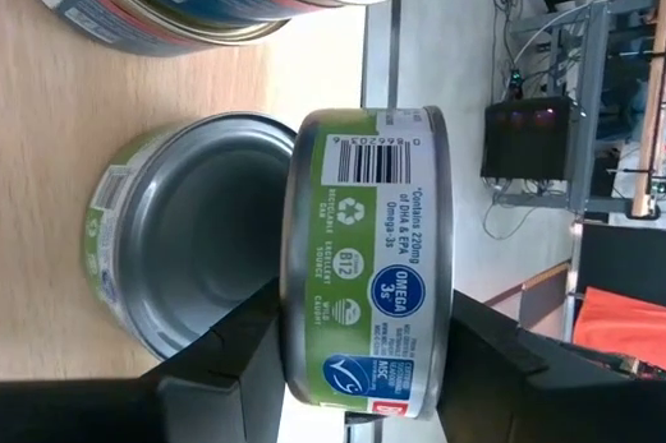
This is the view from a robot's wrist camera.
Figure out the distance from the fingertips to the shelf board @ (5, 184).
224 mm
